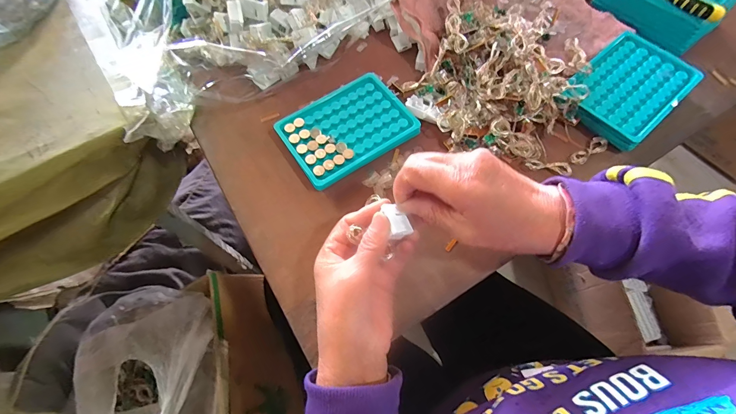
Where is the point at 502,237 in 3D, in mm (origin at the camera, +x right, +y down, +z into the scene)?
(93, 21, 236)

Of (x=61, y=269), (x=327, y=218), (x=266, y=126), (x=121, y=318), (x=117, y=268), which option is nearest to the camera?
(x=327, y=218)

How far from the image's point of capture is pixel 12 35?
16.23 inches

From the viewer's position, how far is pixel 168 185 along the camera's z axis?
1.607 feet

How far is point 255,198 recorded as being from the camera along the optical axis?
1.149ft

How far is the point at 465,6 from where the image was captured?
42.6 cm

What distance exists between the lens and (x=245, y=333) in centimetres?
54.0

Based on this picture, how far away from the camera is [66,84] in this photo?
1.271 feet

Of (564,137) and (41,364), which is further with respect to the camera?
(41,364)

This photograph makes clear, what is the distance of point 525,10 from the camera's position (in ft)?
1.496

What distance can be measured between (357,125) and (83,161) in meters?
0.285

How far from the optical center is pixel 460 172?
0.743 feet

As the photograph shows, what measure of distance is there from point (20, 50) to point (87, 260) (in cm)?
27.6

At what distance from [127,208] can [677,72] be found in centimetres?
67.7

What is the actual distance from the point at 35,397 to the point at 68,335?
0.101m

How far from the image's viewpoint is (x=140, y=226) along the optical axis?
489mm

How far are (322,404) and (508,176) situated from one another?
0.202m

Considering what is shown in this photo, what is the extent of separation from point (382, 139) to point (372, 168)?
33 mm

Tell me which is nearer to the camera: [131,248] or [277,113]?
[277,113]

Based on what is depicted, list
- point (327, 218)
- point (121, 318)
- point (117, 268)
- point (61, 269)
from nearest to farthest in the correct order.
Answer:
1. point (327, 218)
2. point (61, 269)
3. point (121, 318)
4. point (117, 268)

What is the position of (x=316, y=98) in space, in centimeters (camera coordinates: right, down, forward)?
(-6.3, -13.2, 41.4)

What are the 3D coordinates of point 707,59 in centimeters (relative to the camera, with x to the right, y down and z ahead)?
(42.0, -18.2, 42.2)

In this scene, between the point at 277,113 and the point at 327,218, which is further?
the point at 277,113
